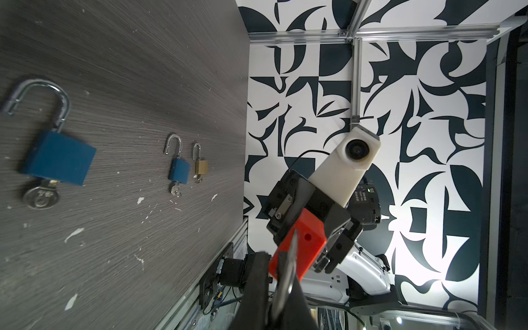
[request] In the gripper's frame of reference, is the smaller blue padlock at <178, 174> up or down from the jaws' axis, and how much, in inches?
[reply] 3.0in down.
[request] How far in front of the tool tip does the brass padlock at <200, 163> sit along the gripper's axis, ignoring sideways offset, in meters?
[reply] Roughly 0.284m.
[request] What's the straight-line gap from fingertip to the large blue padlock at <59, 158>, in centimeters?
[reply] Roughly 18.9cm.
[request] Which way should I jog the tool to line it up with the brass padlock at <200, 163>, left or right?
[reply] Left.
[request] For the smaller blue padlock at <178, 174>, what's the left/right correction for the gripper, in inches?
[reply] 6.0in to the left.
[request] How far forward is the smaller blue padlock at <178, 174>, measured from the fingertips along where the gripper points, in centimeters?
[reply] Roughly 20.8cm.
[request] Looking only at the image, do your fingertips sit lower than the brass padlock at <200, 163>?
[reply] Yes.
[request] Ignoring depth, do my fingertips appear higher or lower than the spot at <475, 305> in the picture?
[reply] Higher.
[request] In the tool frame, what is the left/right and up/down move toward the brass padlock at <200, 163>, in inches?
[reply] 5.6in to the left; 3.8in down.
